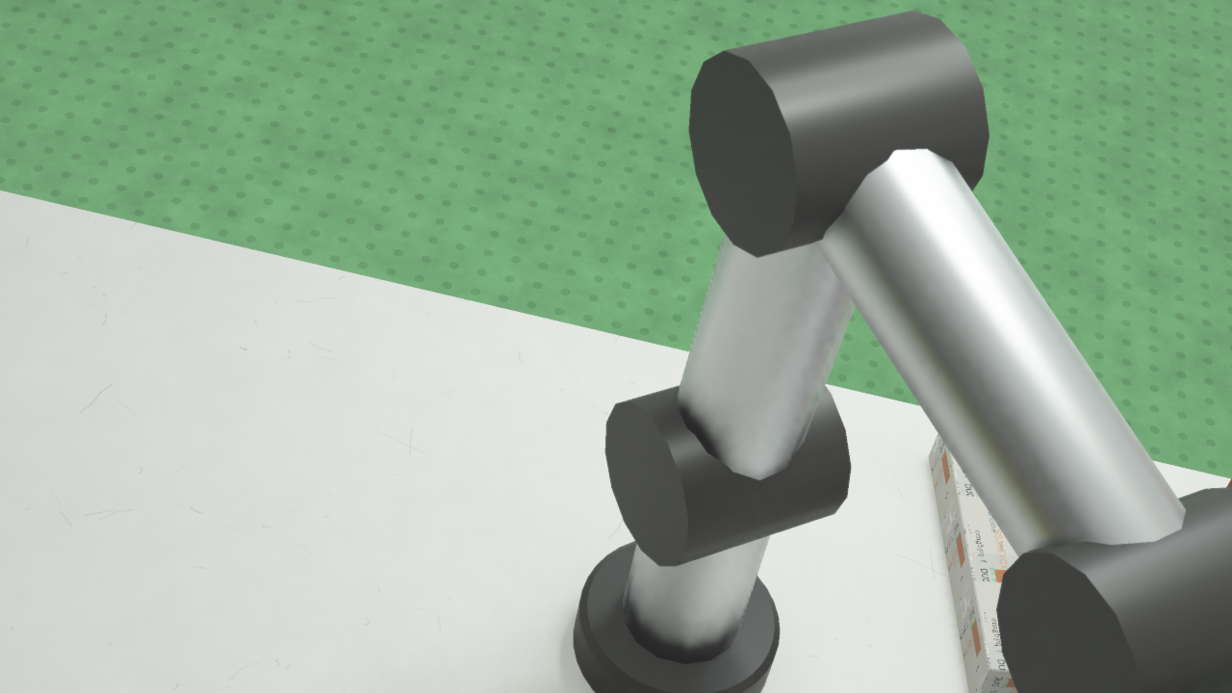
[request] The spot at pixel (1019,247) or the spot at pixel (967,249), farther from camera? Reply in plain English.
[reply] The spot at pixel (1019,247) is farther.
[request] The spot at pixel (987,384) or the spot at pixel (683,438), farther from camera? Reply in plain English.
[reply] The spot at pixel (683,438) is farther.
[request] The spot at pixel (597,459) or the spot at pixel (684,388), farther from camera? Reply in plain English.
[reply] The spot at pixel (597,459) is farther.
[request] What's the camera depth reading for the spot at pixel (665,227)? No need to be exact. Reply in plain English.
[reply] 254 centimeters or so.
